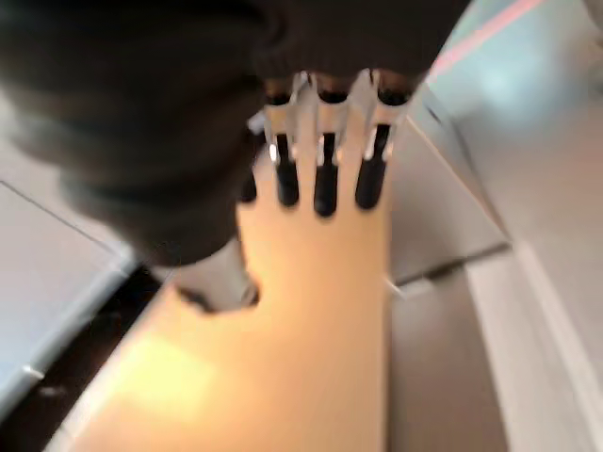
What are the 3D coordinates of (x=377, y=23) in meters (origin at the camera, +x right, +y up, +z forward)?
(0.020, 0.047, 0.065)

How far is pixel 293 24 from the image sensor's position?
0.067 m

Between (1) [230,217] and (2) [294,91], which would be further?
(1) [230,217]

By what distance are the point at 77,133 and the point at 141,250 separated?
7.8 cm

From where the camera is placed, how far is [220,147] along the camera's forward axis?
11.7 cm

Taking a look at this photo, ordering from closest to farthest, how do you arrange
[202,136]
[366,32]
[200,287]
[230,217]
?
[366,32], [202,136], [230,217], [200,287]

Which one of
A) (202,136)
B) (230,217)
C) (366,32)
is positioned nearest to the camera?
(366,32)

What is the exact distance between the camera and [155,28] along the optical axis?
0.235 ft

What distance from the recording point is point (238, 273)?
0.249m

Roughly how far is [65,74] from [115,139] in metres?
0.023

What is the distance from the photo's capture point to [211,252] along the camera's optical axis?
0.613 ft

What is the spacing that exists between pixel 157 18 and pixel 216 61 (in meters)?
0.017

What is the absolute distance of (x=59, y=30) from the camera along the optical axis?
0.068 m

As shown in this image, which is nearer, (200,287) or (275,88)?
(275,88)

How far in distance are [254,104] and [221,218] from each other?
65 millimetres

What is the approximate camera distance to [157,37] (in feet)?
0.239

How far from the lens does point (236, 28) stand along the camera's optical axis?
0.073 m

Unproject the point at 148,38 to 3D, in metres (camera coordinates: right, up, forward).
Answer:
(-0.034, 0.049, 0.073)

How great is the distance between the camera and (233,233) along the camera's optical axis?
0.186 metres

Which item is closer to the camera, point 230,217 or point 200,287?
point 230,217

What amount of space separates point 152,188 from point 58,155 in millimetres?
31

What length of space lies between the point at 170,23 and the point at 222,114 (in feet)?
0.109

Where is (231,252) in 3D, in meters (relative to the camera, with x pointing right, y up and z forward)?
(-0.040, -0.009, 0.214)
